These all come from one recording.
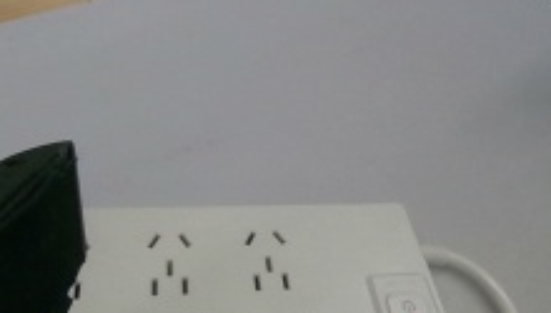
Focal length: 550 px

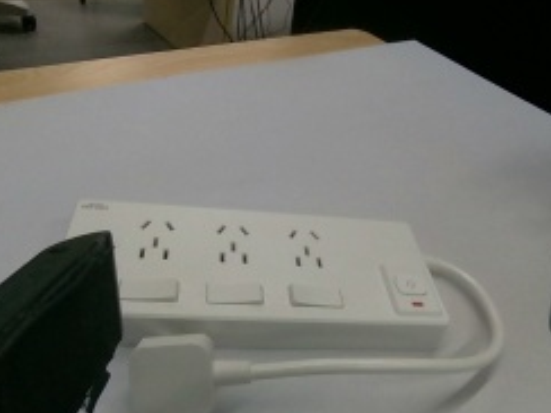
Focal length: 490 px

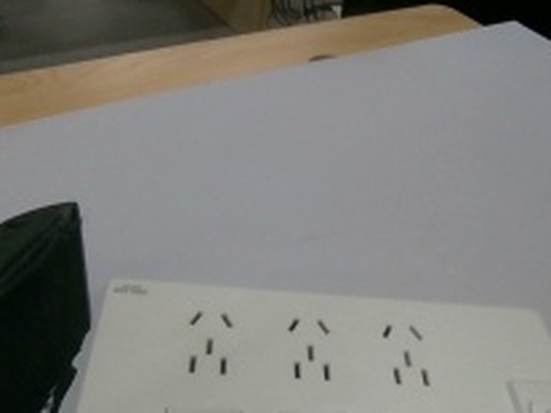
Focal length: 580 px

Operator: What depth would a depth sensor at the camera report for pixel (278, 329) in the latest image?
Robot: Approx. 26 centimeters
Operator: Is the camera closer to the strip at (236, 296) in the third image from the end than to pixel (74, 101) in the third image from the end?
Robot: Yep
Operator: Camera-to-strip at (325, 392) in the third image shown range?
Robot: Approx. 24 centimeters
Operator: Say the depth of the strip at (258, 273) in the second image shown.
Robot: Approx. 27 centimeters
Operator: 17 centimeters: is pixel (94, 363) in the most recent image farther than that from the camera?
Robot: Yep
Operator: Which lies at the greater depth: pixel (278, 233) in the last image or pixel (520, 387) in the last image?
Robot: Pixel (278, 233) in the last image
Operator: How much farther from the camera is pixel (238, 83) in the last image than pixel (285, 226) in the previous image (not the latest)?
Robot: 15 centimeters
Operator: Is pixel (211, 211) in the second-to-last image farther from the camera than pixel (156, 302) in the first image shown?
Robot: Yep
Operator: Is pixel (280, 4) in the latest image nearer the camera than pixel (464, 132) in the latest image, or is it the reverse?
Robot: Pixel (464, 132) in the latest image
